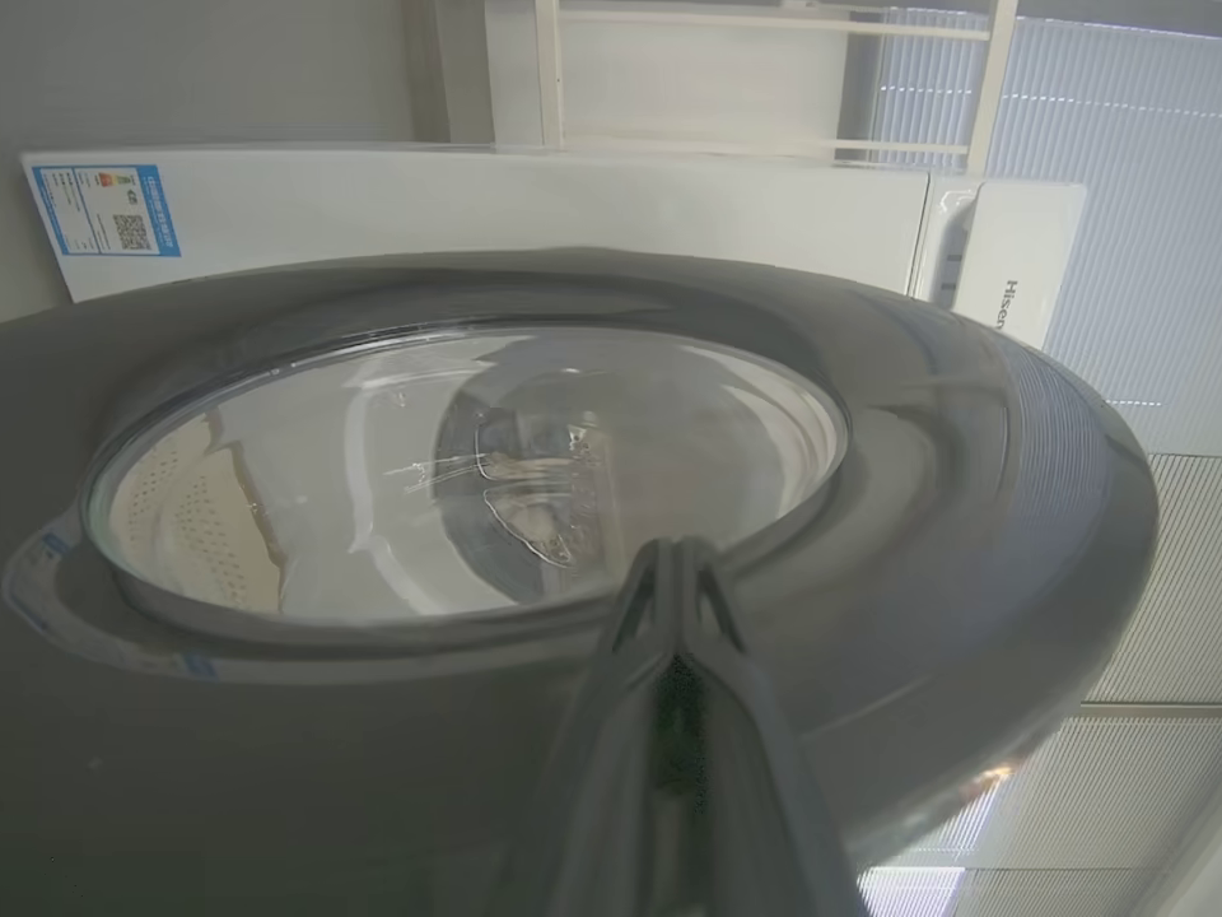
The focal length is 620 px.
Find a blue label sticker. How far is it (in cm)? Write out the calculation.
Position in the image: (105, 212)
Endpoints: (103, 255), (104, 166)
Size in the image = sqrt((104 - 103)^2 + (255 - 166)^2) = 89 px
Real size: about 7.1 cm
Depth = focal length * real size / size in the image = 620 * 7.1 / 89 = 49.5 cm
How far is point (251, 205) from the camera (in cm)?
45.5
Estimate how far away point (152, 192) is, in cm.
45.8
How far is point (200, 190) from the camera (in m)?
0.453
